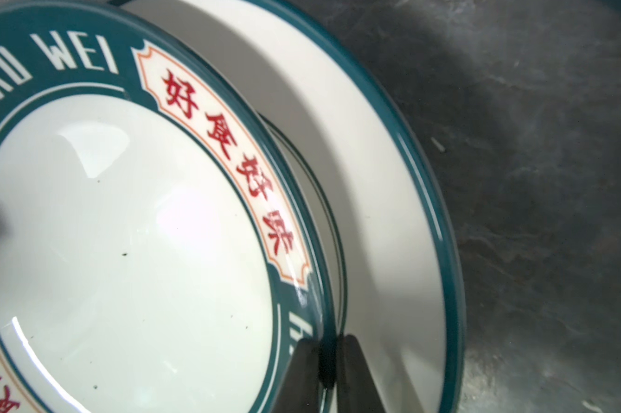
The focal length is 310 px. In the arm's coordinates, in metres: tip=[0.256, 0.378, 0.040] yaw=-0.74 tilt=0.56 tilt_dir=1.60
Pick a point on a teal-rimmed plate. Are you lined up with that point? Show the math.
Teal-rimmed plate: at (119, 327)
Spot straight below the gripper: (350, 305)
Error right in the image ≈ -0.098 m
Error up in the image ≈ -0.017 m
Image right, in the arm's axes = (cos(yaw), sin(yaw)) = (cos(-0.74), sin(-0.74)) = (0.738, -0.674)
Image up, in the arm's axes = (-sin(yaw), cos(yaw)) = (0.674, 0.738)
Move = error right × image right + error up × image up = -0.098 × (0.738, -0.674) + (-0.017) × (0.674, 0.738) = (-0.084, 0.054) m
New position = tip + move = (0.256, 0.378) + (-0.084, 0.054) = (0.172, 0.432) m
Distance to move = √((-0.084)² + 0.054²) = 0.100 m
Lined up (within 0.02 m)? 0.100 ≥ 0.02, so no
